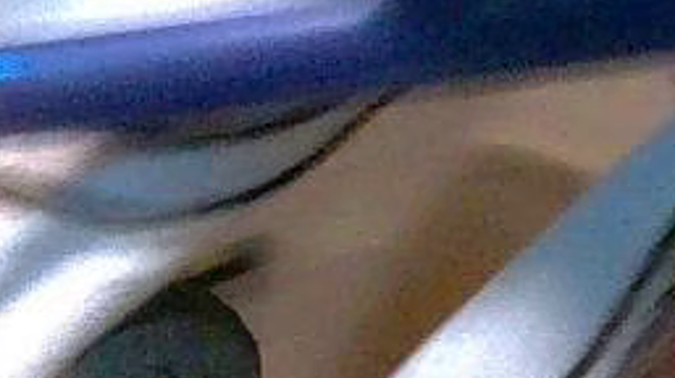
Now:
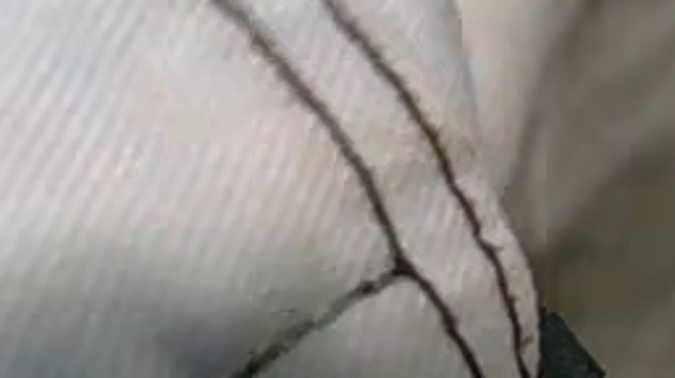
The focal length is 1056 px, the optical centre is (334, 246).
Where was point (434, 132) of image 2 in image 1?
moved
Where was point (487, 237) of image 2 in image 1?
moved
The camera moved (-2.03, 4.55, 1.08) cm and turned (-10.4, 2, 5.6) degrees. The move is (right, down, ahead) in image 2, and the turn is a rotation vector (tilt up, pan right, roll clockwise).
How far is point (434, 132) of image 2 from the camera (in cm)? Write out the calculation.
In image 1: it moved, so can't triangulate
Estimated depth ≈ 6.6 cm
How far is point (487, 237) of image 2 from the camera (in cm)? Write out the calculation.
In image 1: it moved, so can't triangulate
Estimated depth ≈ 6.6 cm
